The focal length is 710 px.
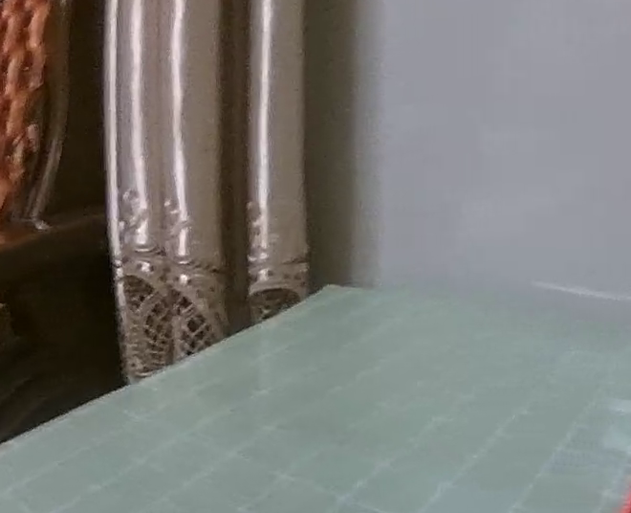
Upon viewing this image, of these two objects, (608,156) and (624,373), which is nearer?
(624,373)

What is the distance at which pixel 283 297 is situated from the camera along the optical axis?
670 mm

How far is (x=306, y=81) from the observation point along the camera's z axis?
2.348 feet

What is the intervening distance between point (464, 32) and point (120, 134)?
33.1 cm

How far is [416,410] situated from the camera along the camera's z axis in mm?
413

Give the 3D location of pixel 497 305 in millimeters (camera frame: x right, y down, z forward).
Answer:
(164, 44, 628)

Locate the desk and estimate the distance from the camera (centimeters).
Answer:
(323,457), 36.3 centimeters

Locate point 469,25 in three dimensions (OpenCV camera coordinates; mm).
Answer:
(129, -208, 600)

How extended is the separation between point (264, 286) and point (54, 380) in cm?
26.4

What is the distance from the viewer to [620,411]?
39.5 cm

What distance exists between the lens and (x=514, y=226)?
0.606 metres

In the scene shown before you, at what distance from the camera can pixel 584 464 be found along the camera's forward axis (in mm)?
337

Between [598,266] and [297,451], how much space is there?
329 mm

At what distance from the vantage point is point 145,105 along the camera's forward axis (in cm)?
63.5

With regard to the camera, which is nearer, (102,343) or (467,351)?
(467,351)

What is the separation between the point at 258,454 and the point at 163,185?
0.345m

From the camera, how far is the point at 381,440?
37.9cm

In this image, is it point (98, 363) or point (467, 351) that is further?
point (98, 363)
